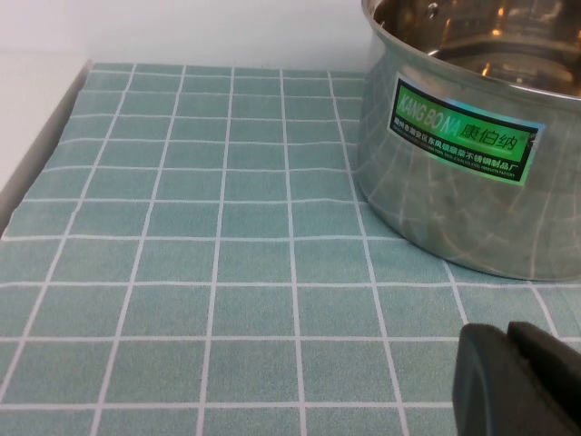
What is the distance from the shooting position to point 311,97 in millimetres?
552

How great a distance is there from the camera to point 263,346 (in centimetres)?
30.3

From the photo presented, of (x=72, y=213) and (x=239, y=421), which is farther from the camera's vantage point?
(x=72, y=213)

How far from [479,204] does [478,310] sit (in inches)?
2.55

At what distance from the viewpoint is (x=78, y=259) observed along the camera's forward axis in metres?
0.350

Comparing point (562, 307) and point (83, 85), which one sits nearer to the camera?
point (562, 307)

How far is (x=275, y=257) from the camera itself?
362mm

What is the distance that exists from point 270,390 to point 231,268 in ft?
0.307

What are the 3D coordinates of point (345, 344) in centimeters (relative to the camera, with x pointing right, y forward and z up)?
(3.2, 30.8, -6.7)

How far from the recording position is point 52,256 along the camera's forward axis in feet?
1.150

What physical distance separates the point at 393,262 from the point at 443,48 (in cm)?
21.5

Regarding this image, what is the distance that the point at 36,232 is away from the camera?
0.368 m

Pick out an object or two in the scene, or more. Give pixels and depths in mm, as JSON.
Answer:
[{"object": "green label", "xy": [463, 140], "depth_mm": 304}]

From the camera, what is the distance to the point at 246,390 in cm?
28.1

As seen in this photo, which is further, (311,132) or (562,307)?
(311,132)

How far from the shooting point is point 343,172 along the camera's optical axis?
1.469 ft

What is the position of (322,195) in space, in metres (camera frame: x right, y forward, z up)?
(0.027, 0.420, 0.023)

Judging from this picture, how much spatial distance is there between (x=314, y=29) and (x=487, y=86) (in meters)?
0.343
